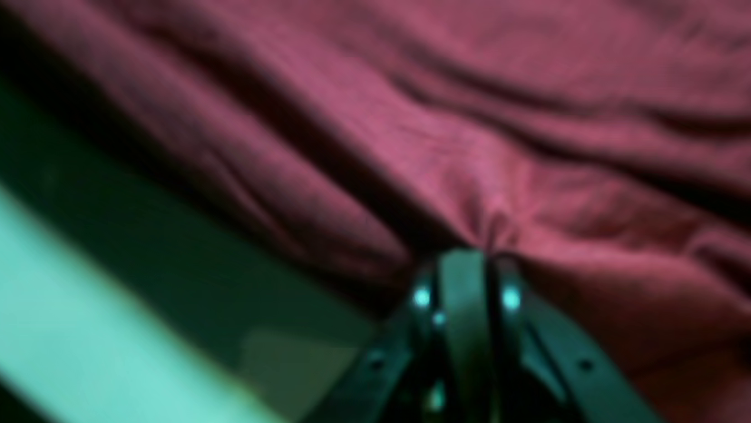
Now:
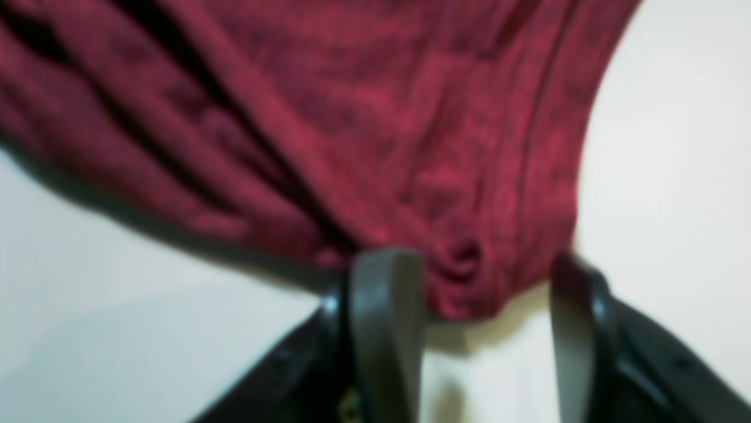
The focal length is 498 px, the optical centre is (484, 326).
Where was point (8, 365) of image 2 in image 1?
out of view
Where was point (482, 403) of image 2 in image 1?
out of view
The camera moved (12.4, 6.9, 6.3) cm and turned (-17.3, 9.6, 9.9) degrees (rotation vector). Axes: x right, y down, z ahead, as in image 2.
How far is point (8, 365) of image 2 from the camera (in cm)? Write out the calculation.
In image 1: out of view, so can't triangulate
Depth: about 12.9 cm
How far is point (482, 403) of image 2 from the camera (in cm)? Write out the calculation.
In image 1: out of view, so can't triangulate
Depth: about 14.5 cm
